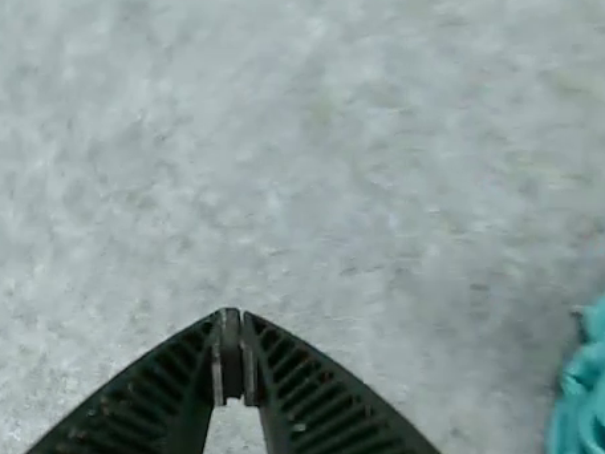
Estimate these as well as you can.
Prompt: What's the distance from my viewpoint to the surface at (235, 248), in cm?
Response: 24.6cm

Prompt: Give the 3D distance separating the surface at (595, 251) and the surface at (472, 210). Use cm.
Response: 4.6cm

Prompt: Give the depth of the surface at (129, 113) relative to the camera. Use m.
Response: 0.249m

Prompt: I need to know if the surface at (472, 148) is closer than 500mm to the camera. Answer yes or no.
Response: yes

